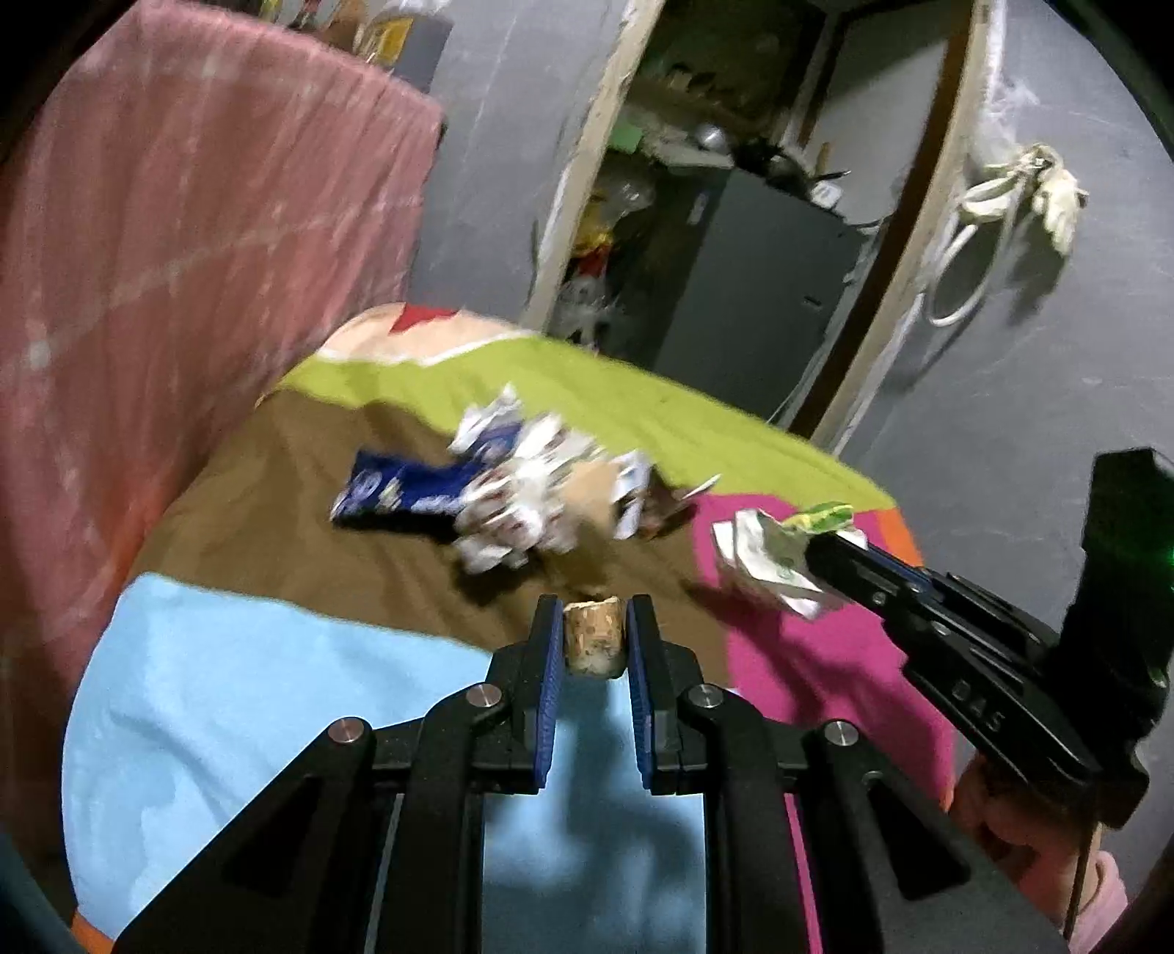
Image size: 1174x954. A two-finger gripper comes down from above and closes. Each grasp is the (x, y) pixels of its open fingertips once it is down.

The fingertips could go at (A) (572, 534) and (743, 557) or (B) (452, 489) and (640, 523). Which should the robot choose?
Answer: B

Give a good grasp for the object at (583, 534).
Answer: [[443, 500], [635, 525]]

